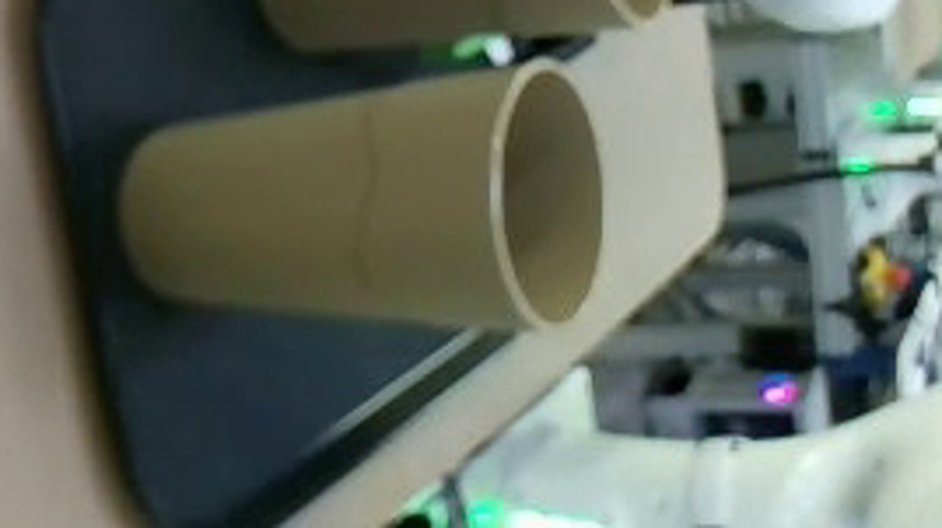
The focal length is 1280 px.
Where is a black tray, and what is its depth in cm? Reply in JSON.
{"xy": [243, 410], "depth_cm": 50.5}
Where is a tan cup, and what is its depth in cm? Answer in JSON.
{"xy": [435, 201], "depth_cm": 37.1}
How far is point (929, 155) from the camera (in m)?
2.272
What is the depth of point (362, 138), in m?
0.394
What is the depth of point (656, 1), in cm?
50.3
